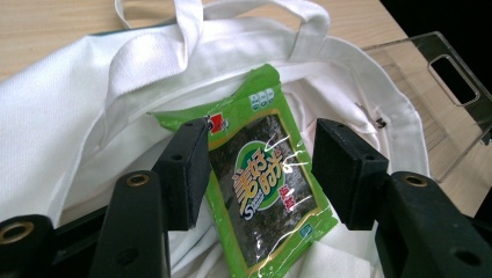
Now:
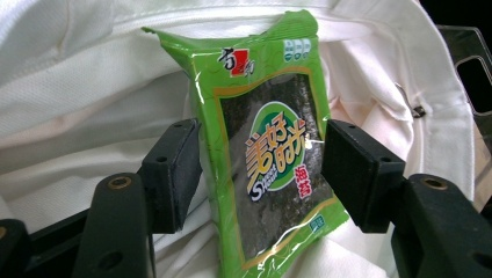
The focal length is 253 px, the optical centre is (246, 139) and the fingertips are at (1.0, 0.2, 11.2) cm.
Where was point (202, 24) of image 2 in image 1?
[189, 95]
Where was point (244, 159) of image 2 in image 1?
[233, 190]
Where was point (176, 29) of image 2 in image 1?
[170, 104]
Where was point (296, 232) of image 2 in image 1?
[288, 240]
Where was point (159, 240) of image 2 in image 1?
[181, 261]
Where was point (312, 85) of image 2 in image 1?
[282, 120]
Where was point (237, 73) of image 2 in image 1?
[216, 131]
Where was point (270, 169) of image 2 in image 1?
[257, 193]
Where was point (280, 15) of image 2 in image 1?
[247, 73]
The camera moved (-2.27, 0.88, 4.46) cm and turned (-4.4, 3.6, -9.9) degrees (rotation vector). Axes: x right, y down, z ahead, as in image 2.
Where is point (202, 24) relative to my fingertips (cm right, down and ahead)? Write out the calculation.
Same point in image 1: (189, 95)
Lens distortion: small
Without the rotation = (189, 95) rotated by (4.4, -3.6, 9.9) degrees = (181, 63)
Parallax in y = 63 - 24 = 39 px
Pixels from centre = 63 - 139 = -76 px
Depth = (focal length * move down - pixels from centre * move ahead) / parallax = (253 * 0.88 - (-76) * 4.46) / 39 = (222.64 - (-338.96)) / 39 = 561.6 / 39 = 14.4 cm
Right of the camera = (x - centre x) * depth / focal length = (202 - 246) * 14.4 / 253 = -2.5 cm
Down from the camera = (y - centre y) * depth / focal length = (24 - 139) * 14.4 / 253 = -6.5 cm
Offset = (right, down, depth) - fingertips = (-2.5, -6.5, 14.4) - (1.0, 0.2, 11.2) = (-3.5, -6.7, 3.2) cm
Between the fingers? no
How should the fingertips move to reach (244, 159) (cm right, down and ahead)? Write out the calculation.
Same point in image 1: (233, 190)
Lens distortion: small
Without the rotation = (233, 190) rotated by (4.4, -3.6, 9.9) degrees = (210, 166)
Parallax in x = 210 - 244 = -34 px
Pixels from centre = 210 - 246 = -36 px
Depth = (focal length * move right - pixels from centre * move ahead) / parallax = (253 * (-2.27) - (-36) * 4.46) / (-34) = (-574.31 - (-160.56)) / (-34) = -413.75 / (-34) = 12.2 cm
Right of the camera = (x - centre x) * depth / focal length = (244 - 246) * 12.2 / 253 = -0.1 cm
Down from the camera = (y - centre y) * depth / focal length = (159 - 139) * 12.2 / 253 = 1.0 cm
Offset = (right, down, depth) - fingertips = (-0.1, 1.0, 12.2) - (1.0, 0.2, 11.2) = (-1.1, 0.8, 1.0) cm
Between the fingers? maybe
